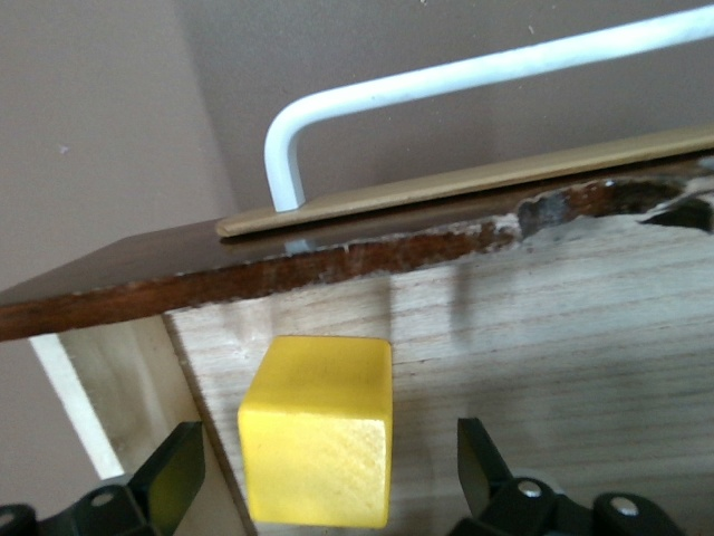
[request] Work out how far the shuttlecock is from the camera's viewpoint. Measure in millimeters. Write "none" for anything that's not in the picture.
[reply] none
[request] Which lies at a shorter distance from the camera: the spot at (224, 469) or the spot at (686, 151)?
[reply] the spot at (686, 151)
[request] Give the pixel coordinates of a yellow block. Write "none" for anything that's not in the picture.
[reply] (319, 430)
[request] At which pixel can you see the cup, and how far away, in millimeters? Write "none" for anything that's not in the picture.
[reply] none
